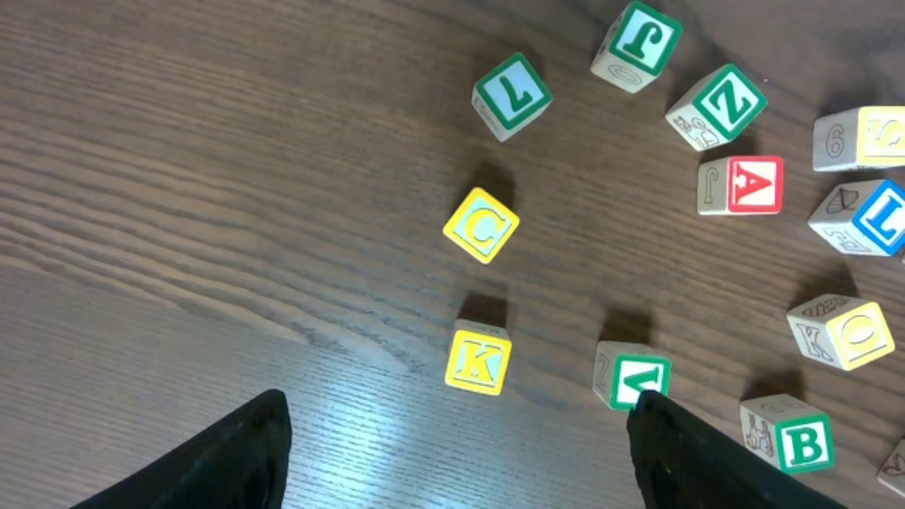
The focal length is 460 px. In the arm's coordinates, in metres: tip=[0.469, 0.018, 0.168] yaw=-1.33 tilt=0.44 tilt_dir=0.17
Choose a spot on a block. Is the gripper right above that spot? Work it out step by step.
Block: pixel (645, 33)
Going straight down, the gripper lands at: (444, 306)
Error right in the image ≈ 0.101 m
Error up in the image ≈ 0.145 m
Image right, in the arm's axes = (cos(yaw), sin(yaw)) = (cos(-1.33), sin(-1.33)) = (0.238, -0.971)
Image up, in the arm's axes = (-sin(yaw), cos(yaw)) = (0.971, 0.238)
Move = error right · image right + error up · image up = 0.101 · (0.238, -0.971) + 0.145 · (0.971, 0.238) = (0.165, -0.064) m
Target = tip + move = (0.469, 0.018) + (0.165, -0.064) = (0.634, -0.046) m
Distance to move = √(0.165² + (-0.064)²) = 0.177 m
Lined up (within 0.02 m)? 0.177 ≥ 0.02, so no
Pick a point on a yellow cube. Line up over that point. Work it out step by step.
Yellow cube: pixel (482, 225)
Going straight down, the gripper lands at: (444, 306)
Error right in the image ≈ 0.018 m
Error up in the image ≈ 0.046 m
Image right, in the arm's axes = (cos(yaw), sin(yaw)) = (cos(-1.33), sin(-1.33)) = (0.238, -0.971)
Image up, in the arm's axes = (-sin(yaw), cos(yaw)) = (0.971, 0.238)
Move = error right · image right + error up · image up = 0.018 · (0.238, -0.971) + 0.046 · (0.971, 0.238) = (0.049, -0.007) m
Target = tip + move = (0.469, 0.018) + (0.049, -0.007) = (0.518, 0.011) m
Distance to move = √(0.049² + (-0.007)²) = 0.049 m
Lined up to begin with (within 0.02 m)? 0.049 ≥ 0.02, so no
